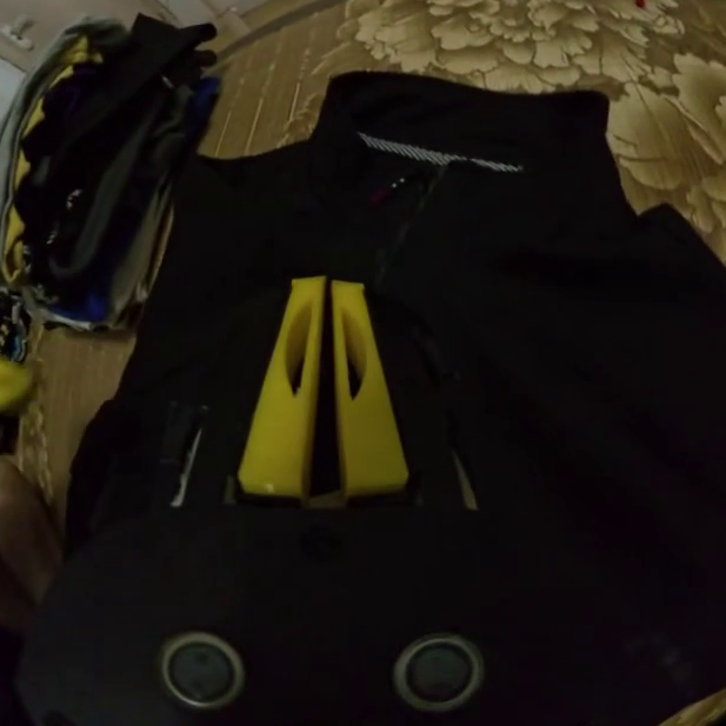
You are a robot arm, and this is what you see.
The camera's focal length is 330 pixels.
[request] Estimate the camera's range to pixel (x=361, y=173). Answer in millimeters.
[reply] Maybe 203 millimeters.
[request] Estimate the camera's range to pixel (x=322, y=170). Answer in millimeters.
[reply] Maybe 203 millimeters.
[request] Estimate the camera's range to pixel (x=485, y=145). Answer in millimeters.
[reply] Maybe 172 millimeters.
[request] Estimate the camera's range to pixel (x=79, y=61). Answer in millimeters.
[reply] Maybe 153 millimeters.
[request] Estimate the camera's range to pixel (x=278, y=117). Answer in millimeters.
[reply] Maybe 265 millimeters.
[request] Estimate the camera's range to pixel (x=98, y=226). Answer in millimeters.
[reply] Maybe 227 millimeters.
